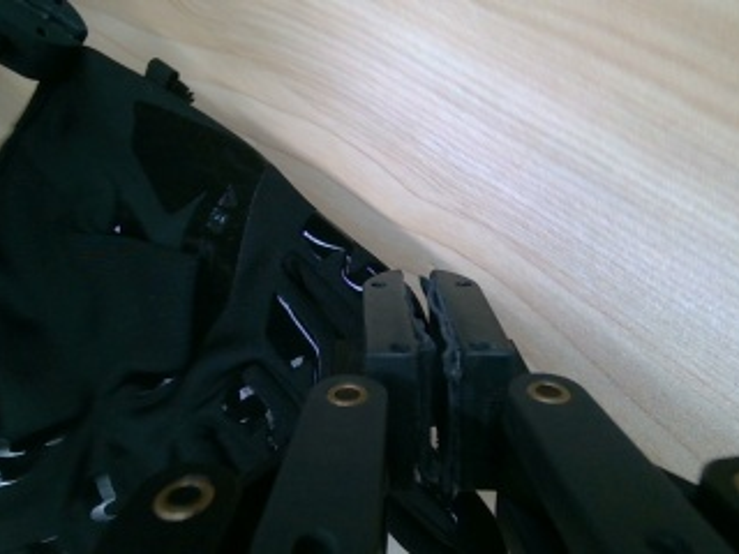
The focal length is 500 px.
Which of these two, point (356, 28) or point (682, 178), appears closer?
point (682, 178)

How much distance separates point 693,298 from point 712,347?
0.049ft

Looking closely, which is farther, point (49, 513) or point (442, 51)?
point (442, 51)

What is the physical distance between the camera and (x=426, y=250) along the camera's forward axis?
0.571 feet

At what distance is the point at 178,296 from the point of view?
0.585ft

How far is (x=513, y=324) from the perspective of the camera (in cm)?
16.0

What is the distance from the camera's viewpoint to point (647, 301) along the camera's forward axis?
15.3 cm

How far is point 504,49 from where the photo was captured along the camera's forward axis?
0.189 metres

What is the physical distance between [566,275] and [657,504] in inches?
4.64

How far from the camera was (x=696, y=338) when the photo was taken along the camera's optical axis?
14.7 centimetres

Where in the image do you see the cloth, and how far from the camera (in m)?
[93,347], 0.179 m

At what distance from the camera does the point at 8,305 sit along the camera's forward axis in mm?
190

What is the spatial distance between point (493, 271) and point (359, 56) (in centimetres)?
10.6

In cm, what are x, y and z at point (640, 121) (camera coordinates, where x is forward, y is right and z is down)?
(16.9, 9.2, -5.3)

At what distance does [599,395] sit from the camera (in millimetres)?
149

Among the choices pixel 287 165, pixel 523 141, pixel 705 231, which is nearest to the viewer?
pixel 705 231

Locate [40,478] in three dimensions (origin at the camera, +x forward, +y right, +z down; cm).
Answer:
(16.5, -10.8, 6.7)

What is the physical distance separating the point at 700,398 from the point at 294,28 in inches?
8.07
